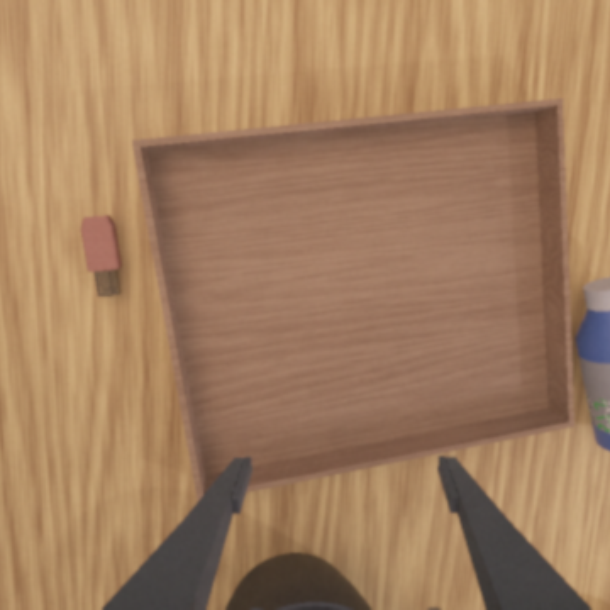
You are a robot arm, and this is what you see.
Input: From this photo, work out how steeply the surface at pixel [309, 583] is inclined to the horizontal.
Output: 80 deg
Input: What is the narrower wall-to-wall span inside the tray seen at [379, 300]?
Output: 201 millimeters
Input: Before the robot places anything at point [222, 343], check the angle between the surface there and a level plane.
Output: 0 deg
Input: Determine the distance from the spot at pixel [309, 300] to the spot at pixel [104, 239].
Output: 123 millimeters
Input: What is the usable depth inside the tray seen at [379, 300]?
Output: 26 millimeters
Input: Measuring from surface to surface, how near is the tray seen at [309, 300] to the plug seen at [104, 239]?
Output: 21 millimeters
